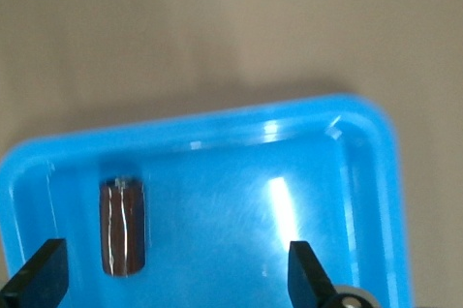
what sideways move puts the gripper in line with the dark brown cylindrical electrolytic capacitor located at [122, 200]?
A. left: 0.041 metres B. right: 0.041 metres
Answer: A. left: 0.041 metres
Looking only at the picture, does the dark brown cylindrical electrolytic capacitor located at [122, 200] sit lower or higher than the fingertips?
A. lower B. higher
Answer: B. higher
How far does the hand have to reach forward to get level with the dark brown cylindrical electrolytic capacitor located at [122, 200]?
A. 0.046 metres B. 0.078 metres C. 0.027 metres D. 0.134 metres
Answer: B. 0.078 metres
